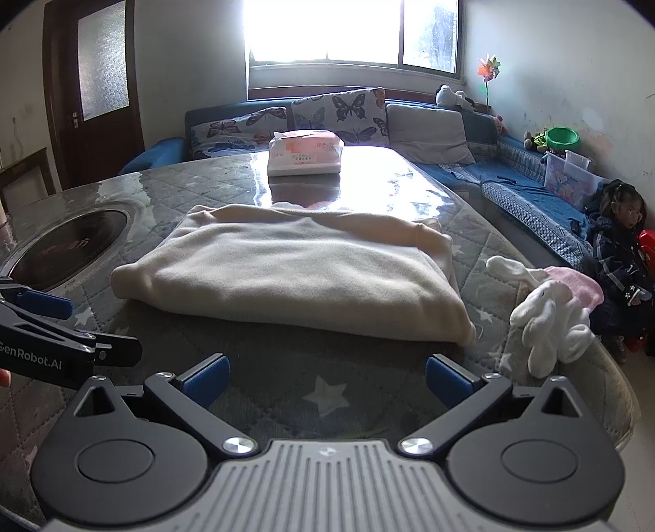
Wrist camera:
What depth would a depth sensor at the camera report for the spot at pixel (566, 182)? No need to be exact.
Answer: 52 inches
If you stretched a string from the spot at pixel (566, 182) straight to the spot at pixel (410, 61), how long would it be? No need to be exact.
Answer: 76 inches
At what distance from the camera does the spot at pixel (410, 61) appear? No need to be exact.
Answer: 91 inches
